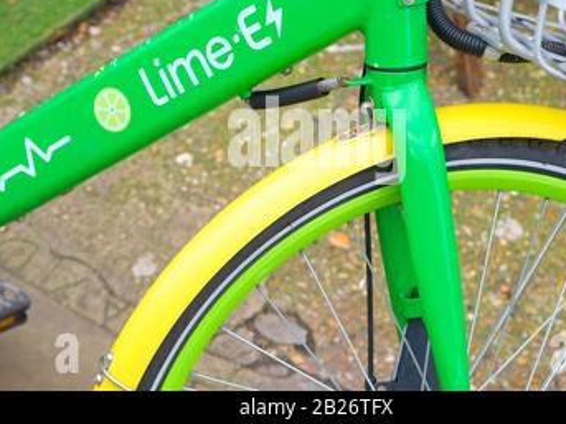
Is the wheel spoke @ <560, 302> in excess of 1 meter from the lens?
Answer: yep
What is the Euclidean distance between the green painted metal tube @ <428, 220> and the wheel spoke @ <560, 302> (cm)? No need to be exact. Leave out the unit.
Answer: 28
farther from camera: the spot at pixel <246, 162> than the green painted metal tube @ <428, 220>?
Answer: yep
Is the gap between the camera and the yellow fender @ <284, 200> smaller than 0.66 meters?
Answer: nope
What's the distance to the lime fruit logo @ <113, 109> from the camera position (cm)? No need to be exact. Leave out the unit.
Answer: 160
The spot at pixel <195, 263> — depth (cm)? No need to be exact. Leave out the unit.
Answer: 159
